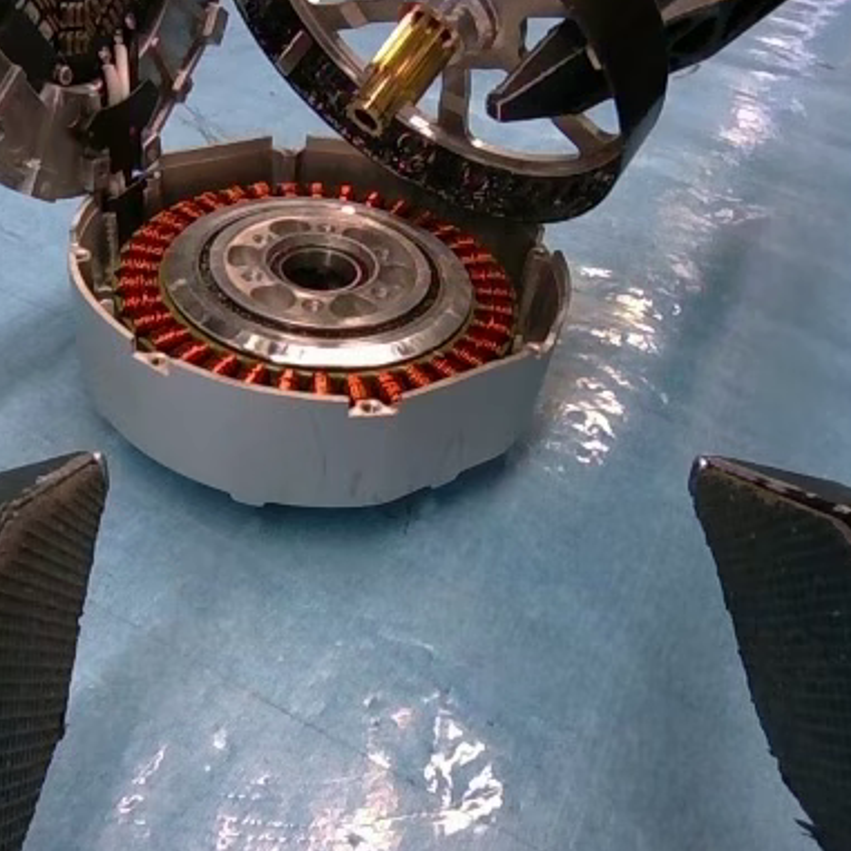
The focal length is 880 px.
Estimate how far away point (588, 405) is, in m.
0.192
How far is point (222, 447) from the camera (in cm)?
13.9
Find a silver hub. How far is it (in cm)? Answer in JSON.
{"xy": [298, 282], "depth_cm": 17.5}
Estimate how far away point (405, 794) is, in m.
0.121
